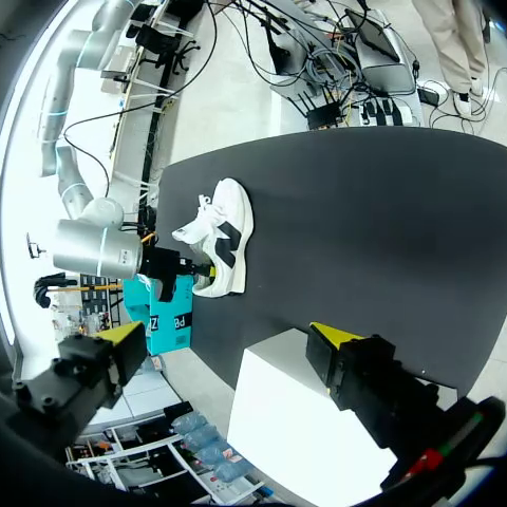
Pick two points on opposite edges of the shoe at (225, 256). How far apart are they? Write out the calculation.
True span ~ 26.4 cm
Endpoints: (202, 194), (240, 294)
Span in the image = sqrt((240 - 202)**2 + (294 - 194)**2) = 107 px
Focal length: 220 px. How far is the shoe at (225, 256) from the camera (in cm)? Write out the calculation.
Depth = focal length * true span / span in the image = 220 * 26.4 / 107 = 54.3 cm
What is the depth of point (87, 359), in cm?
6.3
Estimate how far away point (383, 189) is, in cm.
28.2
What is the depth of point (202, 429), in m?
2.004
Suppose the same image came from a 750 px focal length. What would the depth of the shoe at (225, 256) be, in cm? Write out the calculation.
Depth = focal length * true span / span in the image = 750 * 26.4 / 107 = 185.0 cm
